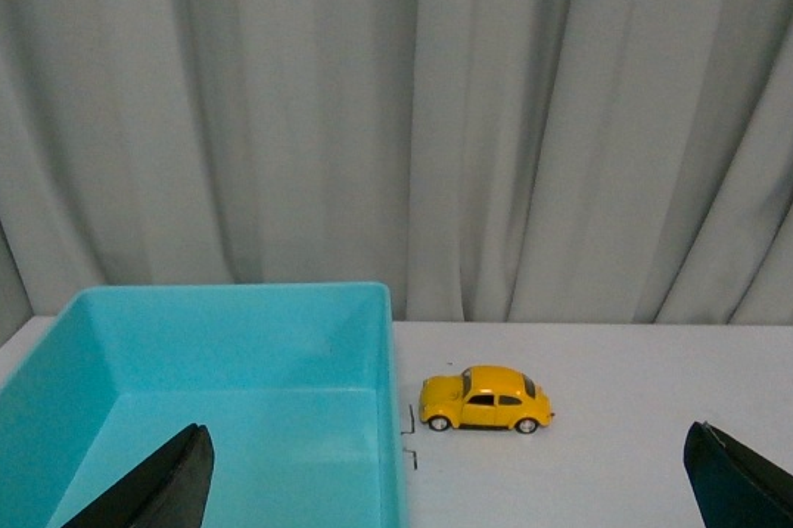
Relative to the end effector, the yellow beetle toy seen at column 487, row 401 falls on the right.
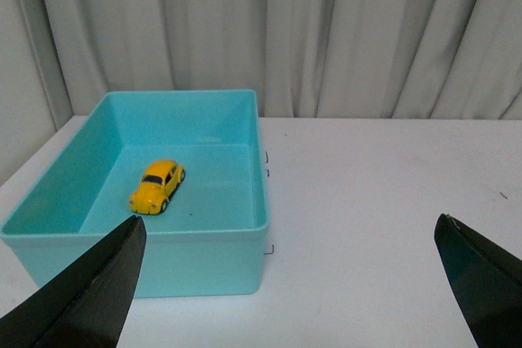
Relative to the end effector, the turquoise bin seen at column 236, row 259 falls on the left.
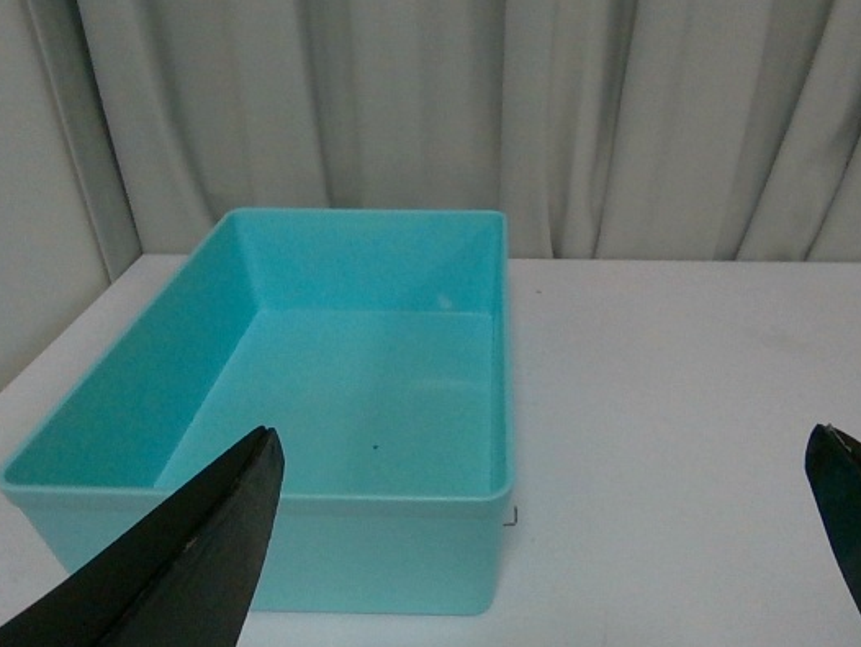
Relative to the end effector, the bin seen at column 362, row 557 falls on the left.
